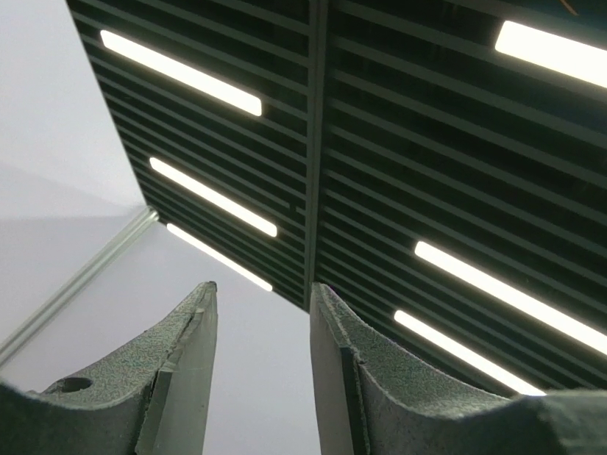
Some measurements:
Q: Looking from the camera, how much further away is the point at x=471, y=106 than the point at x=59, y=172? Round it.
A: 21 inches
Q: Looking from the camera, how much further away is the point at x=188, y=109 than the point at x=286, y=376? Round it.
A: 37 inches
Q: Looking from the camera, how much further away is the point at x=94, y=187 than the point at x=175, y=389? Round it.
A: 38 inches
Q: Find the depth of the point at x=565, y=115. Round it.
A: 53 inches
